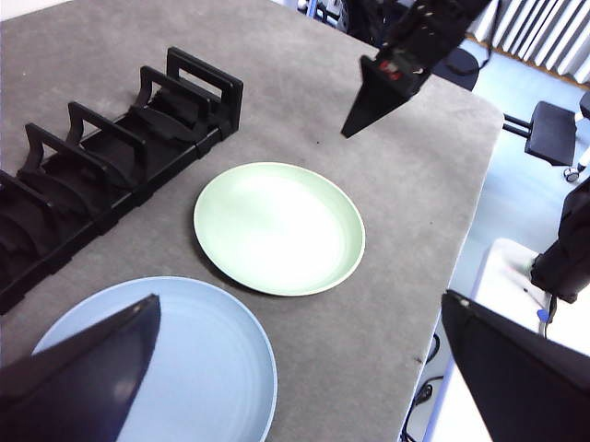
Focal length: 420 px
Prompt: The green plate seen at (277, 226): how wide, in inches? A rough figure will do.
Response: ~8in

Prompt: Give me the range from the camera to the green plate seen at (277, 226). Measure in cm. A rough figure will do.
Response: ~51cm

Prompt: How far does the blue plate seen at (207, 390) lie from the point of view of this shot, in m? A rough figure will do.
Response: ~0.37m

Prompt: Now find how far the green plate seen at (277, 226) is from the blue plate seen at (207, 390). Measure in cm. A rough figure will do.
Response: ~21cm

